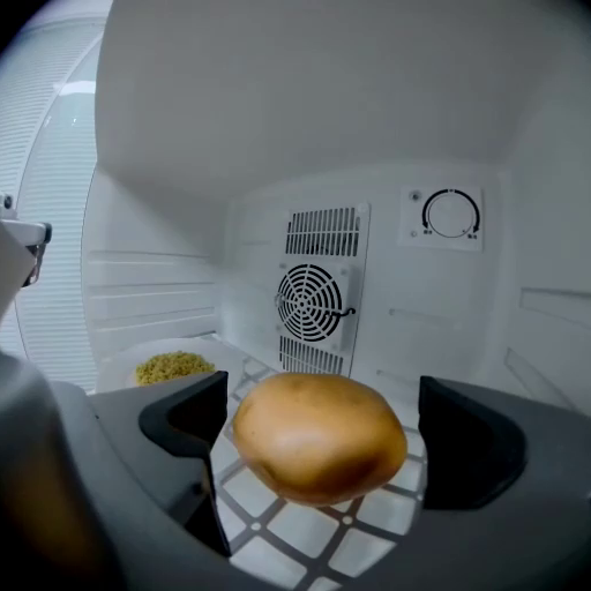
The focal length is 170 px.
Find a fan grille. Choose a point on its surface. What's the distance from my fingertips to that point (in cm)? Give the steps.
Where the fingertips would meet: at (310, 376), depth ≈ 10.7 cm
Fan grille: at (309, 296), depth ≈ 16.9 cm
Forward = object depth − fingertip depth = 16.9 − 10.7 = 6.2 cm
Right of the fingertips ≈ -0.4 cm
Down from the fingertips ≈ -5.2 cm
Total distance = √(forward² + right² + down²) = √(6.2² + (-0.4)² + (-5.2)²) = 8.1 cm
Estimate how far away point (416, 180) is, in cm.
12.1
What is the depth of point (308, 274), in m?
0.170
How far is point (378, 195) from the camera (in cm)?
14.0
